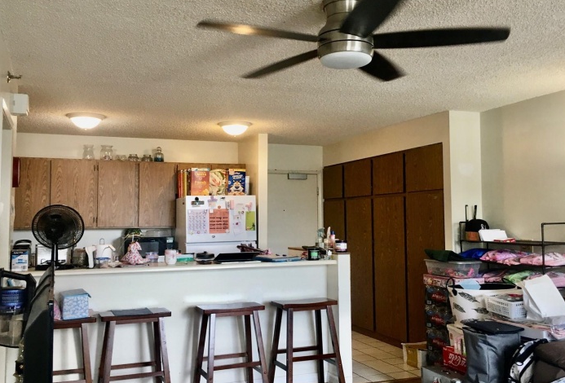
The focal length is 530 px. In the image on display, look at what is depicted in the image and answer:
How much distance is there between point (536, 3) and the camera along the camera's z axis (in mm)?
2486

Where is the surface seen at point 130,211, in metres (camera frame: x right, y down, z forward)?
(-1.72, 0.23, 5.98)

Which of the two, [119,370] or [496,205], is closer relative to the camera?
[119,370]

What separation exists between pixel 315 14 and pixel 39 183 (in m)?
4.21

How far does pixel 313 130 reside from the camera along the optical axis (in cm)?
592

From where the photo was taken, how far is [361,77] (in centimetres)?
369

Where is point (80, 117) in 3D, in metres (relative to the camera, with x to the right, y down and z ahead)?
(-1.86, -0.68, 4.85)

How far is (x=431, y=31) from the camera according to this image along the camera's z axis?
2243 millimetres

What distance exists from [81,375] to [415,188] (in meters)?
3.43

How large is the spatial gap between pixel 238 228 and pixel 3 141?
290cm

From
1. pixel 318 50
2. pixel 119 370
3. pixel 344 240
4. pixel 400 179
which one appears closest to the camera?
pixel 318 50

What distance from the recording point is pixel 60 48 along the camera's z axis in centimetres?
305

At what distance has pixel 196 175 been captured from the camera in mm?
5931

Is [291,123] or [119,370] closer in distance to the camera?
[119,370]

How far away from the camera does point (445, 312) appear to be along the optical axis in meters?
4.46

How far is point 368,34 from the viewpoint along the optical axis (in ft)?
7.86

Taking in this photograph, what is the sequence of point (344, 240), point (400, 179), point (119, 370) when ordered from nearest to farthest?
point (119, 370), point (400, 179), point (344, 240)

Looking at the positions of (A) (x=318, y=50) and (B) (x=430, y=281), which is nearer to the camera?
(A) (x=318, y=50)

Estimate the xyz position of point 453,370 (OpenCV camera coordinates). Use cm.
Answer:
(121, 127, 379)

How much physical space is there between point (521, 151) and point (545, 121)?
33 centimetres

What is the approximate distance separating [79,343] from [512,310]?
3.00 meters

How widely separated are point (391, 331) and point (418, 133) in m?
2.08

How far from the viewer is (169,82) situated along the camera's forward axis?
3783 millimetres
